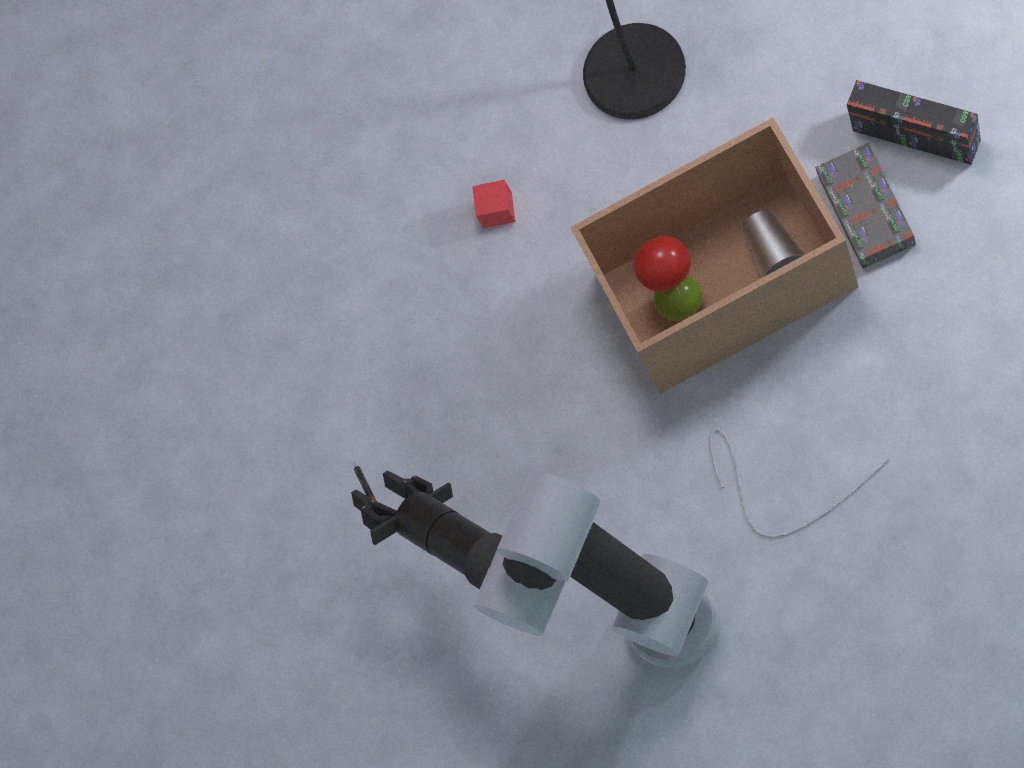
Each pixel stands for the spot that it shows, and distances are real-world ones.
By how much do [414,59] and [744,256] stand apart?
58.1 centimetres

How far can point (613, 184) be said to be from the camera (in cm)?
347.4

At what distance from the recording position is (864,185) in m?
3.355

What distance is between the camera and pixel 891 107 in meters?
3.322

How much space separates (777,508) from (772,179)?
0.459 m

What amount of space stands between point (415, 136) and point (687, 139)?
1.285 feet

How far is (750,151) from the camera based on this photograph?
330.3 centimetres

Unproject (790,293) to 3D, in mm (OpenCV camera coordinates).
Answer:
(361, -117, 3261)

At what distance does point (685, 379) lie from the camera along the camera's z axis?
3357mm

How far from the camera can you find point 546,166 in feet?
11.504

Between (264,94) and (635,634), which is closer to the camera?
(635,634)

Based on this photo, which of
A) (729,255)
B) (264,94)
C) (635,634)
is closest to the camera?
(635,634)

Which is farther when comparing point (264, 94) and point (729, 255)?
point (264, 94)

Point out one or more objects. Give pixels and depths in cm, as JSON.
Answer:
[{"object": "cup", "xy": [769, 242], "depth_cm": 332.6}]

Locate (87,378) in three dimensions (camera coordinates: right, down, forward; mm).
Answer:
(-602, -8, 3563)

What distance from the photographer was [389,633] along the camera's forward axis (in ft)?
10.957

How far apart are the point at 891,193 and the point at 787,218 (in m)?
0.146

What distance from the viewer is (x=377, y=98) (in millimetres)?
3601
